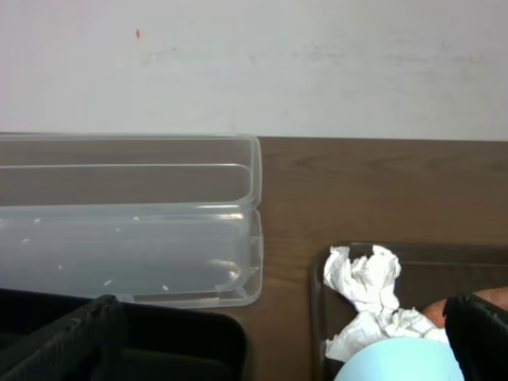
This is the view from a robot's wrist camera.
Estimate how far the light-blue bowl near [405, 359] sits to the left or right of the gripper tips. [millimeters] Reply in plain English. -> About 75 millimeters to the right.
How far to go forward till I'm level with the light-blue bowl near [405, 359]? [millimeters] Reply in plain English. -> 71 millimeters along the approach axis.
To have my jaws aim straight at the light-blue bowl near [405, 359], which way in my camera view: up or down? Reply in plain English. -> Down, as the camera sees it.
